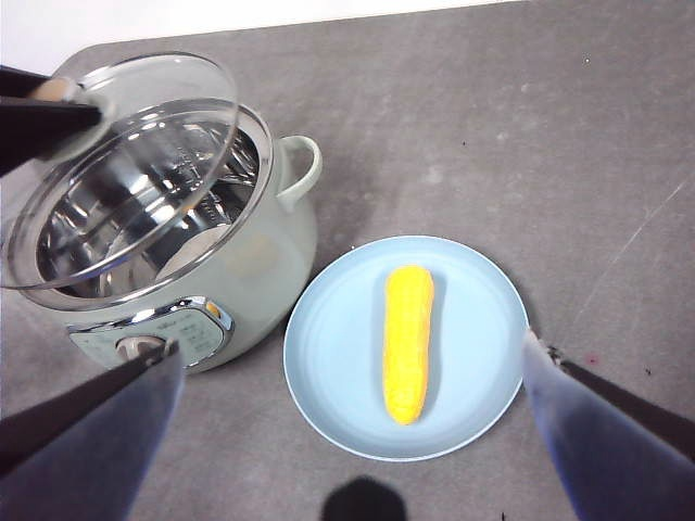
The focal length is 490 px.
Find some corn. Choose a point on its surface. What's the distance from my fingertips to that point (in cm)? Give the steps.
Where the fingertips would meet: pixel (355, 353), depth ≈ 13.4 cm
Corn: pixel (409, 342), depth ≈ 37.8 cm
Forward = object depth - fingertip depth = 37.8 - 13.4 = 24.4 cm
Right of the fingertips ≈ 4.1 cm
Down from the fingertips ≈ 3.9 cm
Total distance = √(forward² + right² + down²) = √(24.4² + 4.1² + 3.9²) = 25.0 cm
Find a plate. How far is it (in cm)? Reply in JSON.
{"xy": [467, 370], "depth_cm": 38.7}
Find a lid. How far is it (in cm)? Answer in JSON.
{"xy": [121, 163], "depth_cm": 47.9}
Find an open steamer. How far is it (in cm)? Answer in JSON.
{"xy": [262, 262], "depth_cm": 39.1}
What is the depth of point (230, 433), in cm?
40.8
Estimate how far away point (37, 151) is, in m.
0.363
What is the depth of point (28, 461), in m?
0.074
